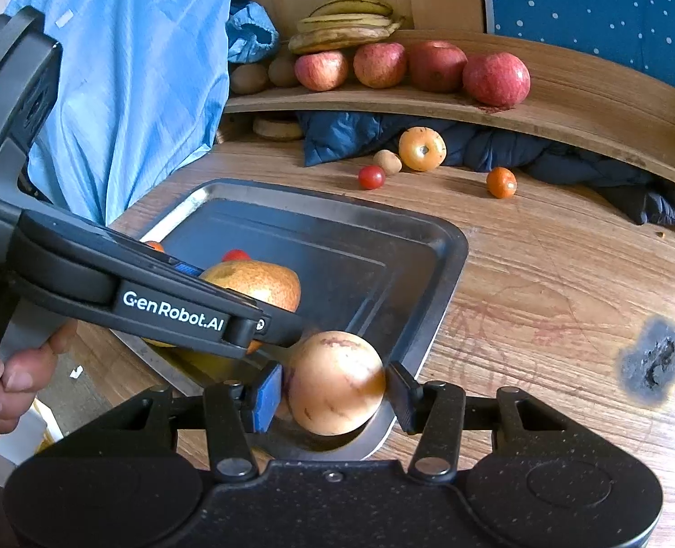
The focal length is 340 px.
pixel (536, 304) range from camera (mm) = 197
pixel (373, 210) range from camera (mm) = 271
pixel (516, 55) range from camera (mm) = 284
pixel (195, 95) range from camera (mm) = 394
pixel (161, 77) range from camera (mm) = 375
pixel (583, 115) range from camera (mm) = 257
